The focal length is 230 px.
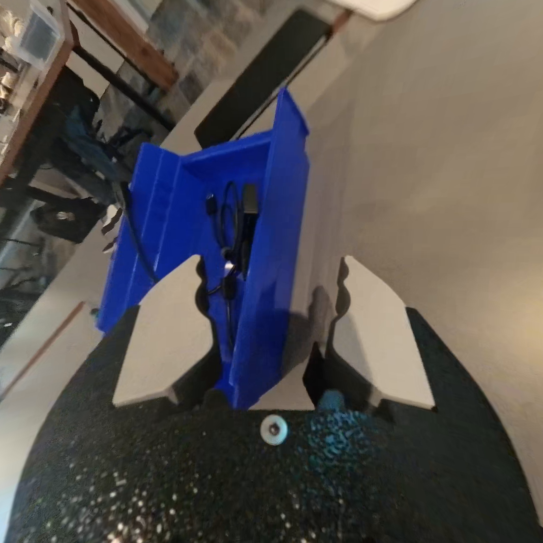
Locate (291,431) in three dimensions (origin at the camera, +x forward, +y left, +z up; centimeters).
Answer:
(5.0, -0.4, -3.5)

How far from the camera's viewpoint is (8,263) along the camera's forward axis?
349.6cm

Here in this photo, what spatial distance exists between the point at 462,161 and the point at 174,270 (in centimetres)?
25.8

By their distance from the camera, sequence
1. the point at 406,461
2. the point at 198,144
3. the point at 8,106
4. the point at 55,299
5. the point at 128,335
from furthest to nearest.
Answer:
1. the point at 8,106
2. the point at 55,299
3. the point at 198,144
4. the point at 128,335
5. the point at 406,461

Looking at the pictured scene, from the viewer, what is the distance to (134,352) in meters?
0.070

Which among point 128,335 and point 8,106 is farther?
point 8,106

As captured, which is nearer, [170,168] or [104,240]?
[170,168]

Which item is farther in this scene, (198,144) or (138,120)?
(138,120)

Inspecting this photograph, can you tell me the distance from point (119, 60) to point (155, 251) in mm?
3773

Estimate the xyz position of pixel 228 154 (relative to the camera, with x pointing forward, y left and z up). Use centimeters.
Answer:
(29.8, 5.6, 15.3)

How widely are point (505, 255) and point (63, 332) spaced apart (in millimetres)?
773

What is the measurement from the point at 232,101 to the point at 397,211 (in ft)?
1.122

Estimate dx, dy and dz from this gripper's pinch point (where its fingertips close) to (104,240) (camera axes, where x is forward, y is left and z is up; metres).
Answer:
(0.369, 0.376, 0.060)

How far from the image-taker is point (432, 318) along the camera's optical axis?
7.62 inches

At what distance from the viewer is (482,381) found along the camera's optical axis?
17.1 centimetres

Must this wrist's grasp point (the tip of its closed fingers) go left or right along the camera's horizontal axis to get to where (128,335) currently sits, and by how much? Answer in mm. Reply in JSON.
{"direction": "left", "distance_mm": 48}

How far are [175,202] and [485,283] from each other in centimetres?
36.2

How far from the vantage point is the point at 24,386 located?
59.2cm

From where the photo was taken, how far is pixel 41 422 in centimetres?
50.6

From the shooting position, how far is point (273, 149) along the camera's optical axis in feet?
0.621

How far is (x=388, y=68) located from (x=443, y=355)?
32.9cm

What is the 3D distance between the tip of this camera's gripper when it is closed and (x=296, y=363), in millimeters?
150

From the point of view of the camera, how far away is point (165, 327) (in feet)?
0.260

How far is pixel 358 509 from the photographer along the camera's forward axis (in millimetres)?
40

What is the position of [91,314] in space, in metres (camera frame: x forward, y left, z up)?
(0.446, 0.352, -0.084)

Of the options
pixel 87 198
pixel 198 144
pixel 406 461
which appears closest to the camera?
pixel 406 461

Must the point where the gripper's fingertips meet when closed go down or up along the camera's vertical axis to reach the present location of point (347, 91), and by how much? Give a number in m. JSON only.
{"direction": "up", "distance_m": 0.211}
